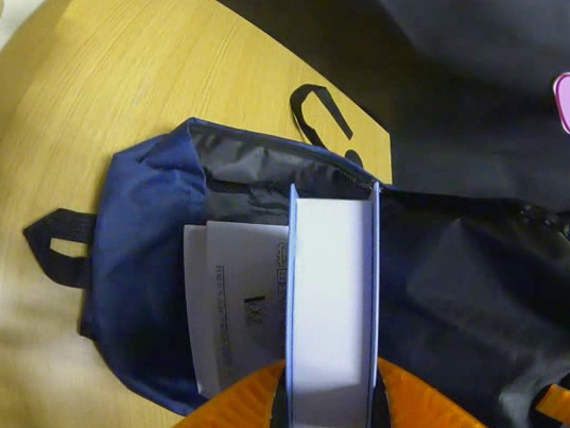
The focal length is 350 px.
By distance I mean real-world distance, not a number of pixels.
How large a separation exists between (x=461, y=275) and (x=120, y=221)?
264 millimetres

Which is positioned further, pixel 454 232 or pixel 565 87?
pixel 565 87

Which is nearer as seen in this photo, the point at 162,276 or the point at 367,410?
the point at 367,410

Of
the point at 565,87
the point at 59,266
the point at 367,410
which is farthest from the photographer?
the point at 565,87

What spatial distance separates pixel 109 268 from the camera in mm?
236

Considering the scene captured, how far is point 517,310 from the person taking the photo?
0.624 ft

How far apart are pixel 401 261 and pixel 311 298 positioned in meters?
0.133

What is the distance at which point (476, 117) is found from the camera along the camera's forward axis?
0.496 meters

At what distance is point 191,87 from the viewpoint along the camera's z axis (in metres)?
0.340

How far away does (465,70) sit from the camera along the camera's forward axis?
0.429 metres

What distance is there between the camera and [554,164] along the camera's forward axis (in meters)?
0.495

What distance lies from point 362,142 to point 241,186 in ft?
1.124

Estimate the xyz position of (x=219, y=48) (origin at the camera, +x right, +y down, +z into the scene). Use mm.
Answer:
(-88, -232, 372)

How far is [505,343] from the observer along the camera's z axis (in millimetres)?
182

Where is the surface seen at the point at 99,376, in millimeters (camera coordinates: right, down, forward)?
(-156, 143, 215)

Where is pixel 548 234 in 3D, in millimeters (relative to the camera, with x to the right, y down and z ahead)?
(178, 14, 180)

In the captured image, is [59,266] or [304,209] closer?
[304,209]

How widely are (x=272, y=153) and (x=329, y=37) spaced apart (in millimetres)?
292

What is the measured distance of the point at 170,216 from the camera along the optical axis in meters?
0.284

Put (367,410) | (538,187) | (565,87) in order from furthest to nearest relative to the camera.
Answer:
(538,187) → (565,87) → (367,410)

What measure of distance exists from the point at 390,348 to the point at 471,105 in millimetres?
475

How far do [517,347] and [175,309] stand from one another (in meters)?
0.269

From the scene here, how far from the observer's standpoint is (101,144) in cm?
26.0
